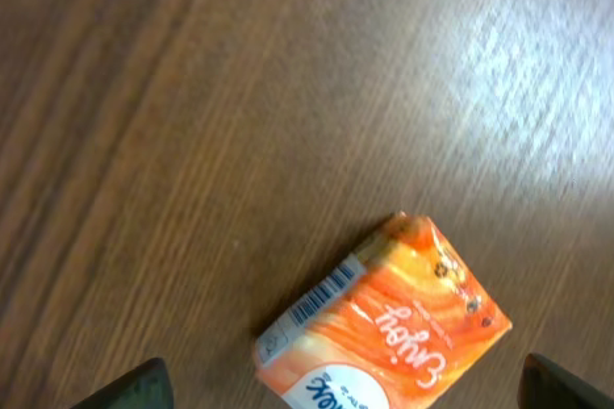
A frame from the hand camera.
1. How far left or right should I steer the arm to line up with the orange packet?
7mm to the right
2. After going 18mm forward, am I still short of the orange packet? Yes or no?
Yes
